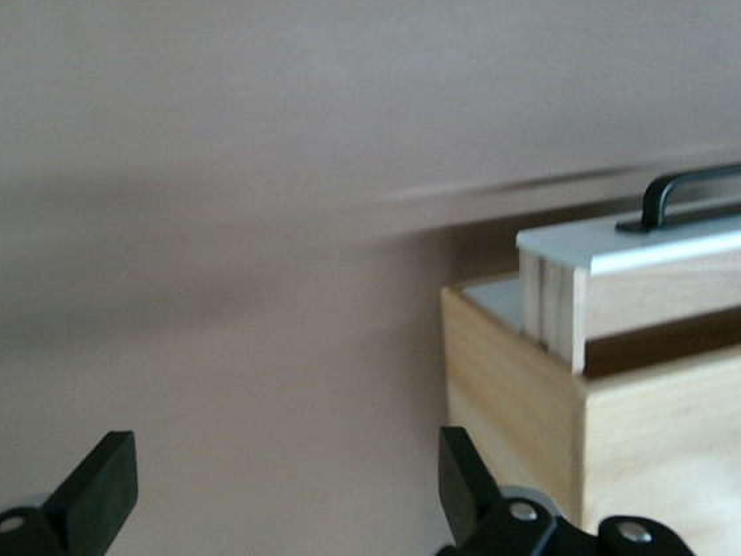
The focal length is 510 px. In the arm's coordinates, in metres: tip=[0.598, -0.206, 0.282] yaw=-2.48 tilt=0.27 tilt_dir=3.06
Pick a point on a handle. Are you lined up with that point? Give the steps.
Handle: pixel (654, 219)
Where the gripper would land: (242, 231)
Offset right in the image ≈ 0.266 m
Offset up in the image ≈ 0.025 m
Image right, in the arm's axes = (cos(yaw), sin(yaw)) = (cos(-2.48), sin(-2.48)) = (-0.789, -0.614)
Image up, in the arm's axes = (-sin(yaw), cos(yaw)) = (0.614, -0.789)
Move = offset right * image right + offset up * image up = 0.266 * (-0.789, -0.614) + 0.025 * (0.614, -0.789) = (-0.195, -0.183) m
Target = tip + move = (0.598, -0.206) + (-0.195, -0.183) = (0.403, -0.389) m
Length of the move = sqrt((-0.195)^2 + (-0.183)^2) = 0.267 m
Lined up (within 0.02 m)? 0.267 >= 0.02, so no
